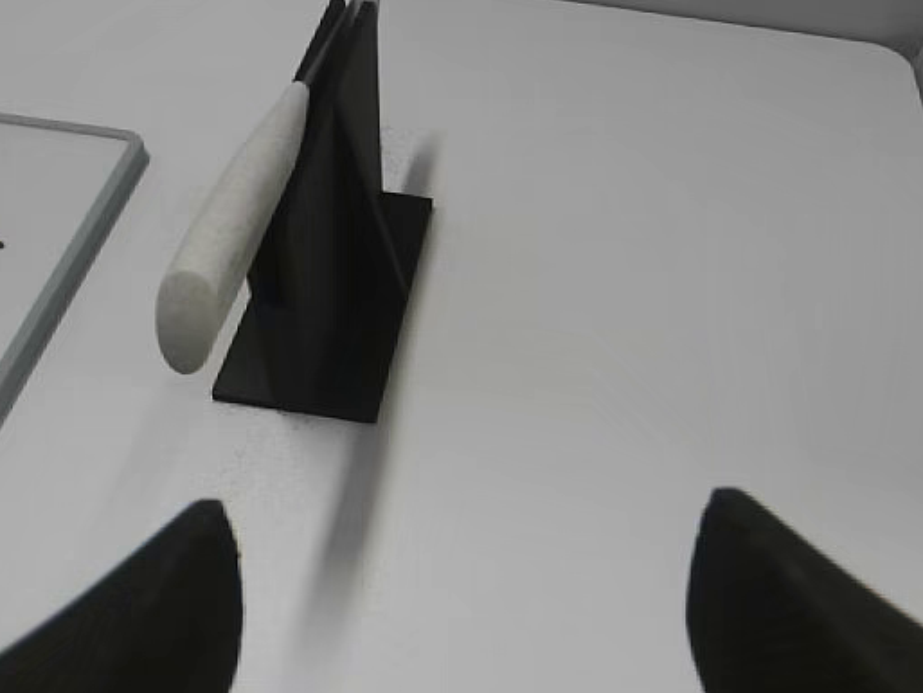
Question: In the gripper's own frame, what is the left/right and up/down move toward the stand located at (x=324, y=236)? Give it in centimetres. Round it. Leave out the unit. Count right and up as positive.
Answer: [-6, -3]

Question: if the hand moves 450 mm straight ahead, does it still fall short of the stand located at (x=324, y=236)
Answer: nope

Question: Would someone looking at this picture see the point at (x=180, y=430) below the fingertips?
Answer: nope

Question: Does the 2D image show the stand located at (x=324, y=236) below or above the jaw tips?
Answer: above

